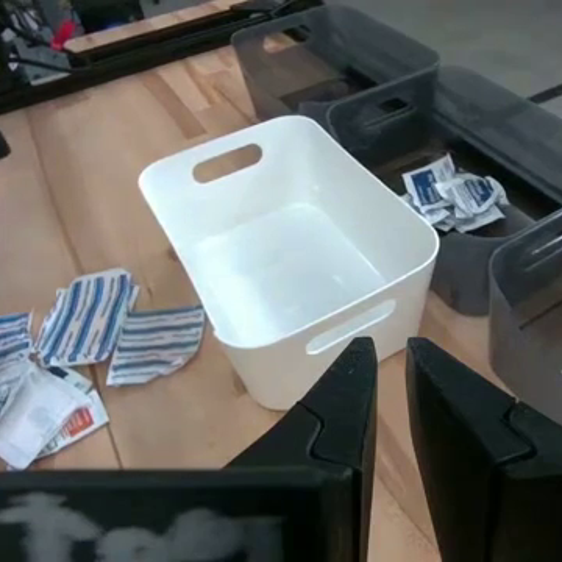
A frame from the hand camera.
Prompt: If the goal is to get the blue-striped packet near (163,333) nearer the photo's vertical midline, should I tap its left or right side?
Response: left

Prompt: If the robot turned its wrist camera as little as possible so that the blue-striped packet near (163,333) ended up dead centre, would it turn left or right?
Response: left

